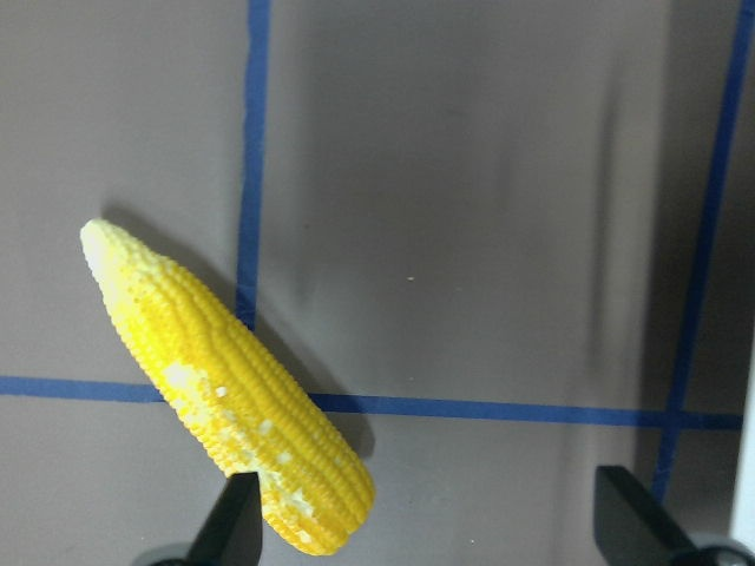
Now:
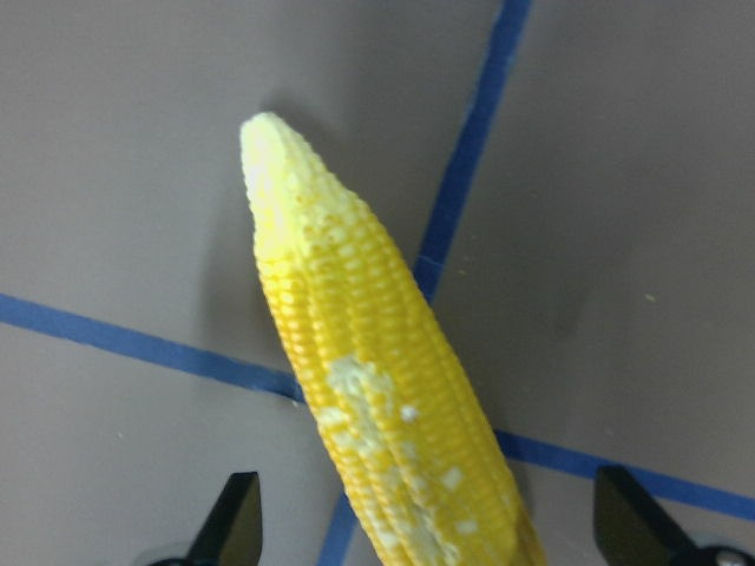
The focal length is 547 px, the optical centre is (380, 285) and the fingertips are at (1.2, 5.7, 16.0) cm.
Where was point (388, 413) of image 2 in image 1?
[209, 394]
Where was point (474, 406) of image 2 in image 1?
[283, 379]
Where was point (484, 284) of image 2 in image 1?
[289, 295]
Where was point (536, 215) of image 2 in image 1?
[311, 240]
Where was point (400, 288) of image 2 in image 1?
[205, 312]
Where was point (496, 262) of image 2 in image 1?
[293, 278]
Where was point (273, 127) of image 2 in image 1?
[99, 227]
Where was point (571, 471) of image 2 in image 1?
[392, 411]
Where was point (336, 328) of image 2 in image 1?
[160, 348]
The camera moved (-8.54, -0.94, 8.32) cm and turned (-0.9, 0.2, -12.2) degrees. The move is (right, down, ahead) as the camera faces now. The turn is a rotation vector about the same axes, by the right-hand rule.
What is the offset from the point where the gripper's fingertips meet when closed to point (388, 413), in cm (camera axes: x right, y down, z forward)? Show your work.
Match in image 1: (209, 394)
Lens distortion: small
With the camera's turn undone = (209, 394) rotated by (0.9, -0.2, 12.2) degrees = (189, 347)
Shift in x = 189 - 388 = -199 px
Pixels from centre = 189 - 380 = -191 px
Depth = (focal length * move right - pixels from centre * move ahead) / shift = (547 * (-8.54) - (-191) * 8.32) / (-199) = (-4671.38 - (-1589.12)) / (-199) = -3082.26 / (-199) = 15.5 cm
Right of the camera = (x - centre x) * depth / focal length = (388 - 380) * 15.5 / 547 = 0.2 cm
Down from the camera = (y - centre y) * depth / focal length = (413 - 285) * 15.5 / 547 = 3.6 cm
Offset = (right, down, depth) - fingertips = (0.2, 3.6, 15.5) - (1.2, 5.7, 16.0) = (-1.0, -2.1, -0.5) cm
Between the fingers? no
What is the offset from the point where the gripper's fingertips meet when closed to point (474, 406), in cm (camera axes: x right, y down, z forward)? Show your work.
Match in image 1: (283, 379)
Lens distortion: small
With the camera's turn undone = (283, 379) rotated by (0.9, -0.2, 12.2) degrees = (265, 348)
Shift in x = 265 - 474 = -209 px
Pixels from centre = 265 - 380 = -115 px
Depth = (focal length * move right - pixels from centre * move ahead) / shift = (547 * (-8.54) - (-115) * 8.32) / (-209) = (-4671.38 - (-956.8)) / (-209) = -3714.58 / (-209) = 17.8 cm
Right of the camera = (x - centre x) * depth / focal length = (474 - 380) * 17.8 / 547 = 3.1 cm
Down from the camera = (y - centre y) * depth / focal length = (406 - 285) * 17.8 / 547 = 3.9 cm
Offset = (right, down, depth) - fingertips = (3.1, 3.9, 17.8) - (1.2, 5.7, 16.0) = (1.9, -1.8, 1.8) cm
Between the fingers? no
